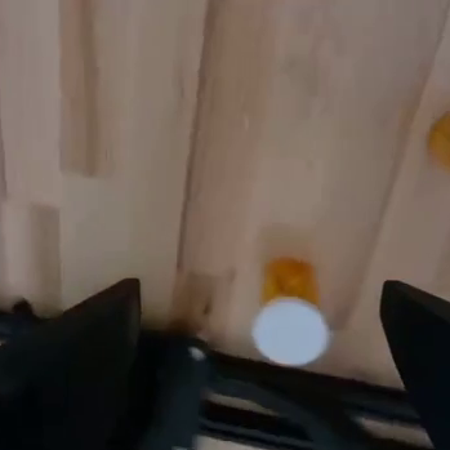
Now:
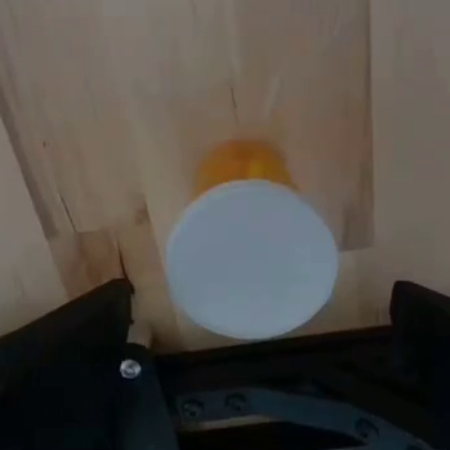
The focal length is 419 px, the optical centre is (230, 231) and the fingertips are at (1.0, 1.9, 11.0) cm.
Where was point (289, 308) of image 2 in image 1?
[302, 357]
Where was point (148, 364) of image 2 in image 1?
[206, 354]
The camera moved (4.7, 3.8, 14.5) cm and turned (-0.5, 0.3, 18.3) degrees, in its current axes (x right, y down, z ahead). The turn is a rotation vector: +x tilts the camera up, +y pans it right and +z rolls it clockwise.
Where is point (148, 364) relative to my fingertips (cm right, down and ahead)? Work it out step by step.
In image 1: (206, 354)
Lens distortion: small
With the camera's turn undone = (206, 354) rotated by (0.5, -0.3, -18.3) degrees = (243, 352)
Disparity in x = 243 - 148 = 95 px
Pixels from centre = 243 - 230 = 13 px
Depth = (focal length * move right - pixels from centre * move ahead) / disparity = (419 * 4.7 - 13 * 14.5) / 95 = (1969.3 - 188.5) / 95 = 1780.8 / 95 = 18.7 cm
Right of the camera = (x - centre x) * depth / focal length = (148 - 230) * 18.7 / 419 = -3.7 cm
Down from the camera = (y - centre y) * depth / focal length = (364 - 231) * 18.7 / 419 = 5.9 cm
From the fingertips = (right, down, depth) - fingertips = (-3.7, 5.9, 18.7) - (1.0, 1.9, 11.0) = (-4.7, 4.0, 7.7) cm
If I closed now, would that point be between the fingertips? no
